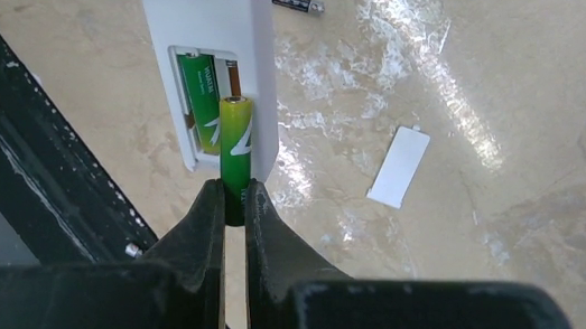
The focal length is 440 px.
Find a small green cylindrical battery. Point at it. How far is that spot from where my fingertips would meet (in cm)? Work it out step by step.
Where the fingertips would meet: pixel (236, 188), depth ~ 14.9 cm
Small green cylindrical battery: pixel (234, 138), depth ~ 13.3 cm
Forward = object depth - fingertip depth = 13.3 - 14.9 = -1.6 cm
Right of the fingertips ~ 0.0 cm
Down from the fingertips ~ -1.7 cm
Distance = sqrt(forward**2 + right**2 + down**2) = sqrt((-1.6)**2 + 0.0**2 + (-1.7)**2) = 2.3 cm
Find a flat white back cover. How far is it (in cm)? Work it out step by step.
Pixel: (398, 166)
Edges: (382, 203), (416, 127)
Span in pixels = sqrt((416 - 382)**2 + (203 - 127)**2) = 83 px
True span ~ 6.3 cm
Distance from the camera = focal length * true span / span in pixels = 440 * 6.3 / 83 = 33.4 cm
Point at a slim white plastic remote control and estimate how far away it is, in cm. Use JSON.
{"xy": [210, 29], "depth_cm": 12.9}
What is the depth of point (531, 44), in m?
0.294
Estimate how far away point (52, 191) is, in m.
0.389
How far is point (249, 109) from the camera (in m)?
0.133
